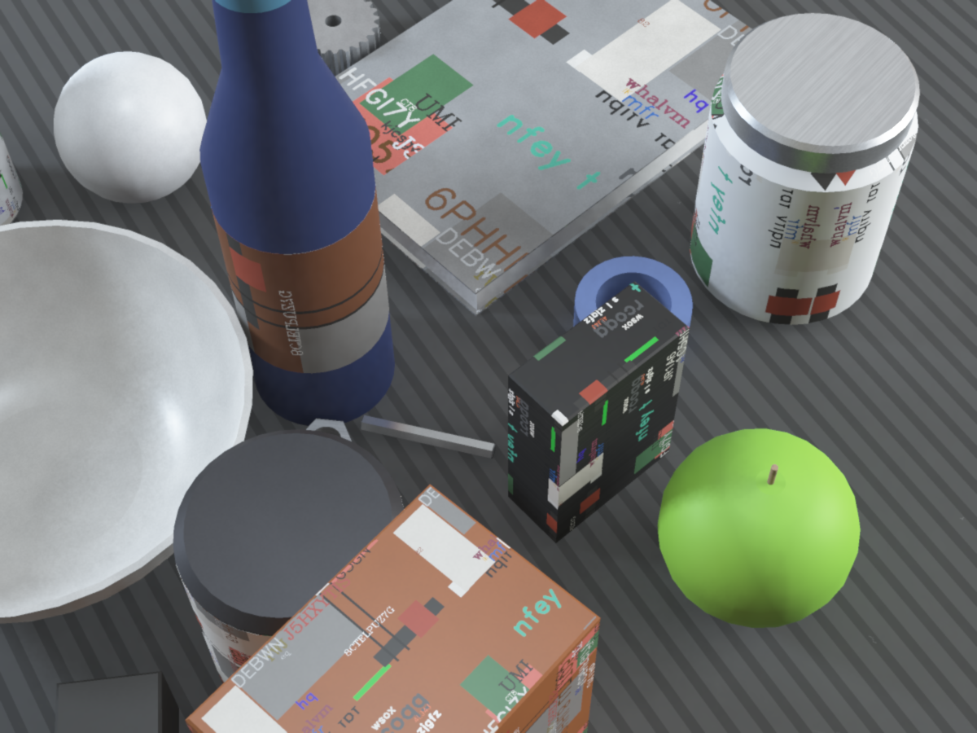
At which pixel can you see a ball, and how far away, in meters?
[129,127], 0.653 meters

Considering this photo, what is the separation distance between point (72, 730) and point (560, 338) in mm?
217

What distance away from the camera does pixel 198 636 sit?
1.916ft

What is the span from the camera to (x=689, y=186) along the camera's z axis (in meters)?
0.707

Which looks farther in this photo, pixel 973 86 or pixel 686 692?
pixel 973 86

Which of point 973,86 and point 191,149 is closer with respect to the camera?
point 191,149

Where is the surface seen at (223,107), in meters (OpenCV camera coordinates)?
(-0.088, -0.086, 0.508)

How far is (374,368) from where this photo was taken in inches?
24.46

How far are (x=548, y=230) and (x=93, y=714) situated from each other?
28.1cm

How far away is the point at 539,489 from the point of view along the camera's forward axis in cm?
58.4

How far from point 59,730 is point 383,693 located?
18.3cm

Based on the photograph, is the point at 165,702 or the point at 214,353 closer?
the point at 165,702

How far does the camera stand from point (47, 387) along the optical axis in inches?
25.28

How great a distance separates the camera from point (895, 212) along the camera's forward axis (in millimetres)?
697

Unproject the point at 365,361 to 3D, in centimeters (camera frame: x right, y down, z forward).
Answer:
(-4.9, -0.2, 61.2)

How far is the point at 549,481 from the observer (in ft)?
1.872

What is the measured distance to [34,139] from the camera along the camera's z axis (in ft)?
2.387

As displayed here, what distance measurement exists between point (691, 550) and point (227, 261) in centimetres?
19.9

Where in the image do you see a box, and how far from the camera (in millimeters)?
[593,410], 542 millimeters
